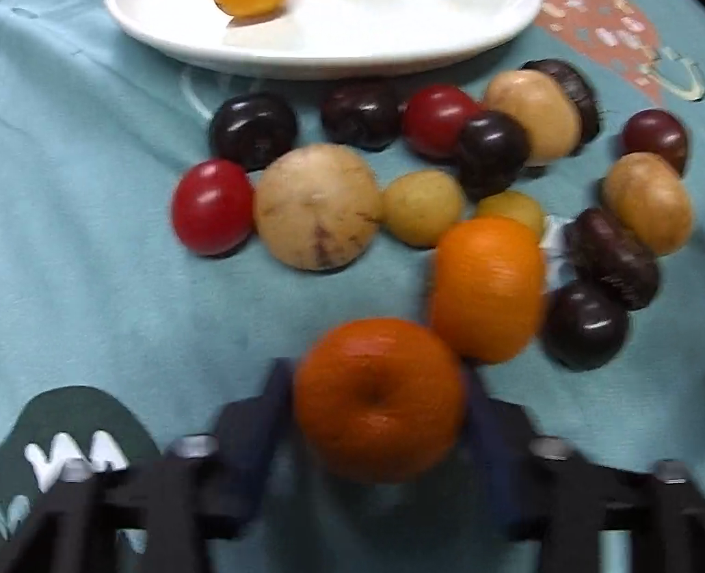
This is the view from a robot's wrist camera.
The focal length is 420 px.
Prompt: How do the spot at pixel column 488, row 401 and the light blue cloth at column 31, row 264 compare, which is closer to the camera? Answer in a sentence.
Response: Out of the spot at pixel column 488, row 401 and the light blue cloth at column 31, row 264, closest to the camera is the spot at pixel column 488, row 401.

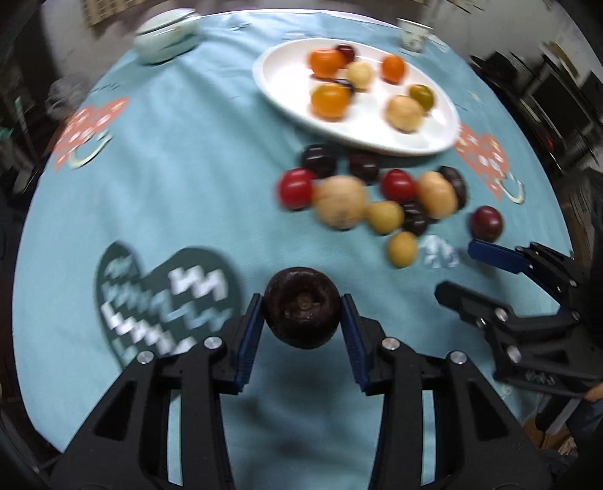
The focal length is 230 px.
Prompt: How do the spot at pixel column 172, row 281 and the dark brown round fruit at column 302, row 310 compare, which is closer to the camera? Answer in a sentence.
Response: Out of the spot at pixel column 172, row 281 and the dark brown round fruit at column 302, row 310, closest to the camera is the dark brown round fruit at column 302, row 310.

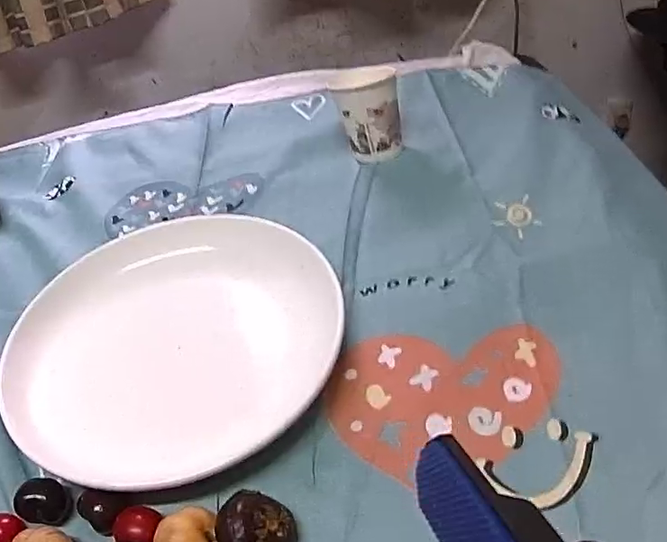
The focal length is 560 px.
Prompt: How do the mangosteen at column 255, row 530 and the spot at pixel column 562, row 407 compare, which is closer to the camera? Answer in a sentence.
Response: Out of the mangosteen at column 255, row 530 and the spot at pixel column 562, row 407, closest to the camera is the mangosteen at column 255, row 530.

